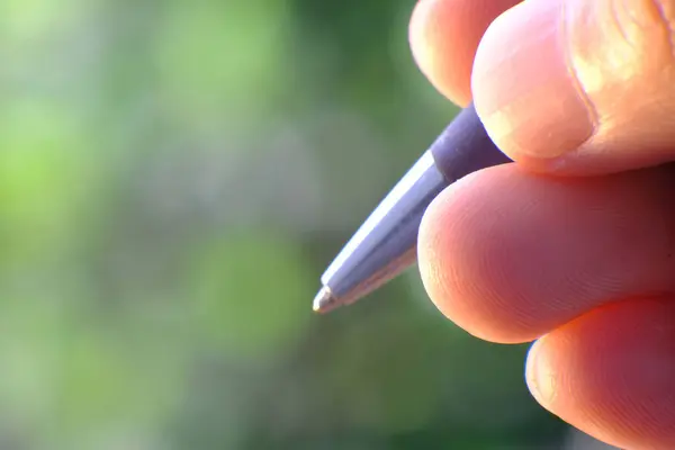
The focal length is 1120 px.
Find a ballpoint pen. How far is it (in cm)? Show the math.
Position in the image: (405, 213)
Opposite edges: (320, 312), (482, 123)
Apparent size = √((482 − 320)² + (312 − 123)²) = 249 px
True size ≈ 2.4 cm
Depth = focal length × true size / apparent size = 1120 × 2.4 / 249 = 10.8 cm
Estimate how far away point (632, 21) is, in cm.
8.5
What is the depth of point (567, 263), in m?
0.104
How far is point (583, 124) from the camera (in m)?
0.094
